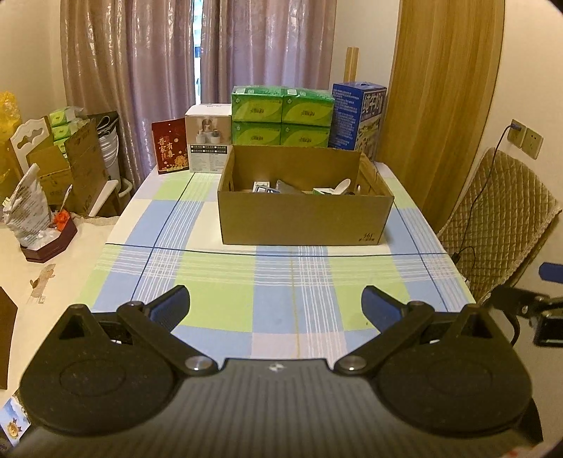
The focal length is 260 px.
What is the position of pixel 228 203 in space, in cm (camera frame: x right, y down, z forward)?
(-7.9, -3.3, 43.8)

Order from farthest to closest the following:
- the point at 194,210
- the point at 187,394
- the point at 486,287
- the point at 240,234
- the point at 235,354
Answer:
the point at 486,287 > the point at 194,210 > the point at 240,234 > the point at 235,354 > the point at 187,394

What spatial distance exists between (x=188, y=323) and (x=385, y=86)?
80.5 cm

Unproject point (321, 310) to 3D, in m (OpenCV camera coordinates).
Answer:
(0.075, 0.140, 0.399)

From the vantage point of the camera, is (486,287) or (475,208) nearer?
(486,287)

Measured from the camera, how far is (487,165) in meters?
0.68

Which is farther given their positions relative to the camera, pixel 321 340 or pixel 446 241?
pixel 446 241

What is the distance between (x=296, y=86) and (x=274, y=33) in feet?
0.95

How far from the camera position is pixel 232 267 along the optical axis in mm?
460

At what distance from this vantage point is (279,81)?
113.5 centimetres

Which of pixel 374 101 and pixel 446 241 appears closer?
pixel 374 101

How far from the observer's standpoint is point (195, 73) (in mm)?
1069

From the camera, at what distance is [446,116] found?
2.287ft

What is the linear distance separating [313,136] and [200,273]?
43.0 cm

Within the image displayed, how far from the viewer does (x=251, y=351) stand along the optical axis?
338 millimetres

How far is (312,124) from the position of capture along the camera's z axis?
61.3 cm

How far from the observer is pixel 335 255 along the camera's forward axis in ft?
1.62

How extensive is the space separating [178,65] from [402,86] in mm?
979

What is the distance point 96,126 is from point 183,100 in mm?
554

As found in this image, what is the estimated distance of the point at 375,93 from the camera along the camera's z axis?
1.999 ft

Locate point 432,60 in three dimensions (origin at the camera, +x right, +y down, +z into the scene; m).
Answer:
(0.486, -0.502, 0.584)

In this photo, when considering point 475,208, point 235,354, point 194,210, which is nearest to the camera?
point 235,354

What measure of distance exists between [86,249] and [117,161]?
821 millimetres
